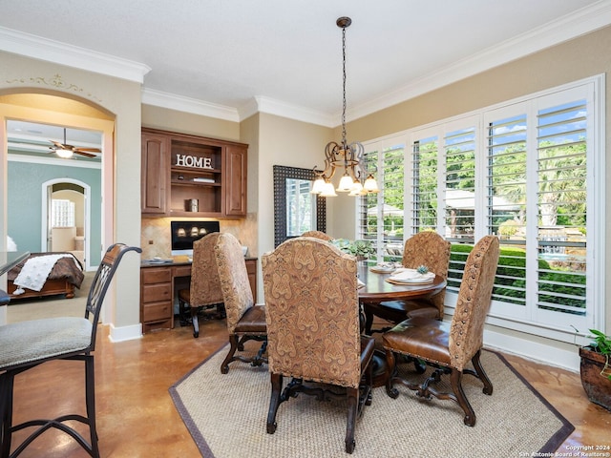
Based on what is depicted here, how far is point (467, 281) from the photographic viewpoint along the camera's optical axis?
6.23 ft

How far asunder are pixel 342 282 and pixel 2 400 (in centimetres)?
162

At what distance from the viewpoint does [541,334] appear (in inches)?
114

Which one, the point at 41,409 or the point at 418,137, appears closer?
the point at 41,409

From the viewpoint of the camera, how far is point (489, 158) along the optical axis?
129 inches

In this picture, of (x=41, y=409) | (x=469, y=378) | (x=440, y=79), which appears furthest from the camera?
(x=440, y=79)

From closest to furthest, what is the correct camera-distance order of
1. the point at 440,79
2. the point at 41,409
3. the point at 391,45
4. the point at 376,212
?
1. the point at 41,409
2. the point at 391,45
3. the point at 440,79
4. the point at 376,212

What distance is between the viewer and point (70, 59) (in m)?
3.19

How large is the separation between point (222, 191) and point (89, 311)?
286 centimetres

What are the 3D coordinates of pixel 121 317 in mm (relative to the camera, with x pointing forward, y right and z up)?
(3496, -1973, -948)

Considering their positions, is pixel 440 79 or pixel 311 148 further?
pixel 311 148

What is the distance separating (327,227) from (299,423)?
3.48 meters

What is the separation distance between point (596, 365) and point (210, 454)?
99.3 inches

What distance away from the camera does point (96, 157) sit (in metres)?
7.32

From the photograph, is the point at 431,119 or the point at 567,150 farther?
the point at 431,119

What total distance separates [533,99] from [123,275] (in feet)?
14.4

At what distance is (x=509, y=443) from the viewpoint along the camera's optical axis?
180cm

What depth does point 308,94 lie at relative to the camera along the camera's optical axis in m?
4.34

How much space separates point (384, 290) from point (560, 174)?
1994 mm

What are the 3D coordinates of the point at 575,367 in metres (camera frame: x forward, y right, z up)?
(2.71, 2.25, -1.16)

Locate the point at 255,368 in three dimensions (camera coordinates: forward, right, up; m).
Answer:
(2.76, -0.43, -1.19)

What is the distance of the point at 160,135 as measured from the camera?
3977 mm

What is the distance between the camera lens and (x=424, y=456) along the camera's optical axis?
1.71m
